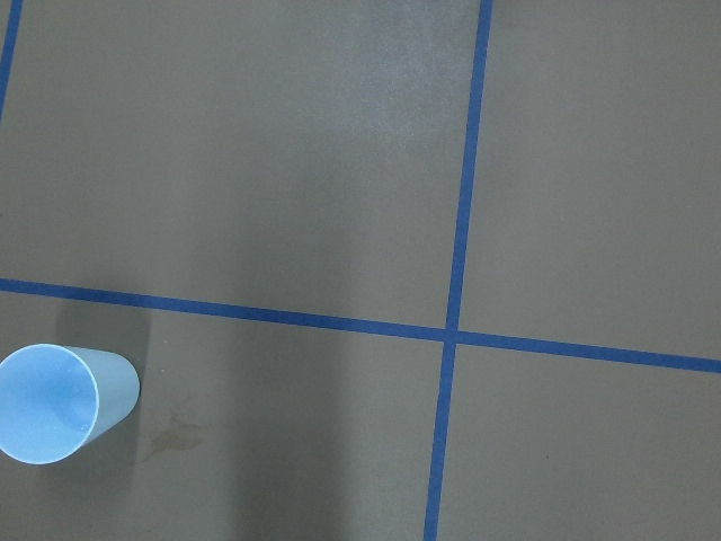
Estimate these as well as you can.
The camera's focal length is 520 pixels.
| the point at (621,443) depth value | 403 mm. |
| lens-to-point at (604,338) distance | 409 mm. |
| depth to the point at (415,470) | 405 mm. |
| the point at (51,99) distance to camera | 438 mm. |
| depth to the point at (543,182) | 420 mm. |
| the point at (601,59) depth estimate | 426 mm. |
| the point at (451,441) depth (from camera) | 406 mm. |
